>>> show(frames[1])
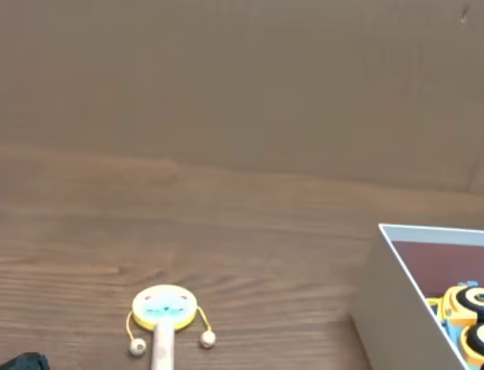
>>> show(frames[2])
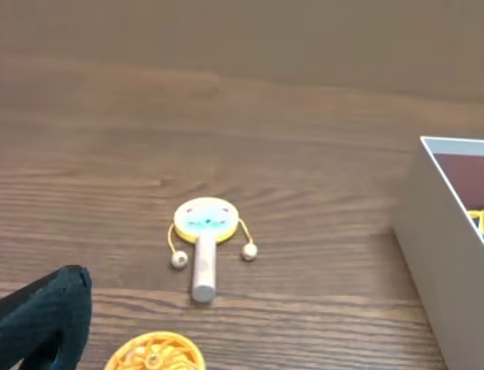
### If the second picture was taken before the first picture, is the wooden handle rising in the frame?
no

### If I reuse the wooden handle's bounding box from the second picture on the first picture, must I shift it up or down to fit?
down

